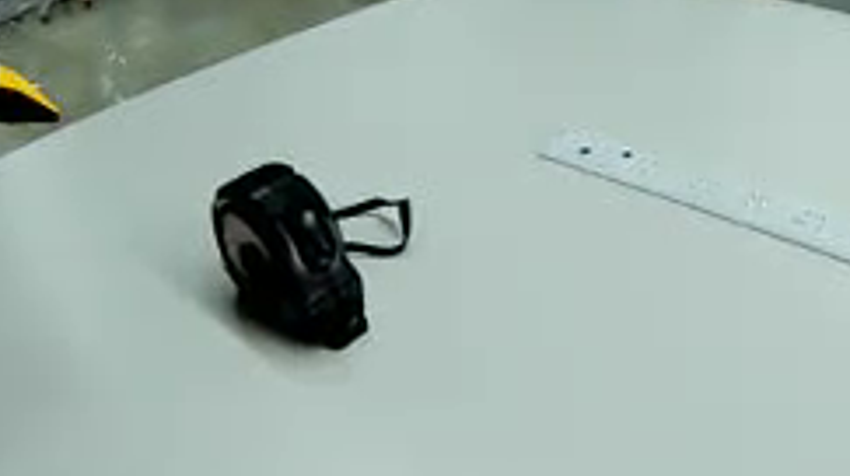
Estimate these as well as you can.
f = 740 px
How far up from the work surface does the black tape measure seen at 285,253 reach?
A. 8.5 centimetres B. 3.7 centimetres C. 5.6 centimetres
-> A. 8.5 centimetres
